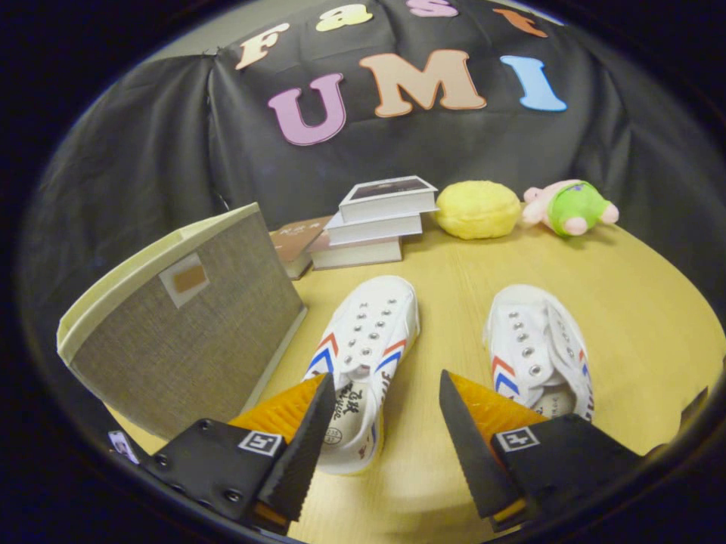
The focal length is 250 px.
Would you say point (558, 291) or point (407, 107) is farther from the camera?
My answer is point (407, 107).
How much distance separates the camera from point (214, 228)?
7.9 in.
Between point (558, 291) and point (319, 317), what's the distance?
About 13.1 in, straight-line.
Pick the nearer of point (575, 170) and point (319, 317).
Point (319, 317).
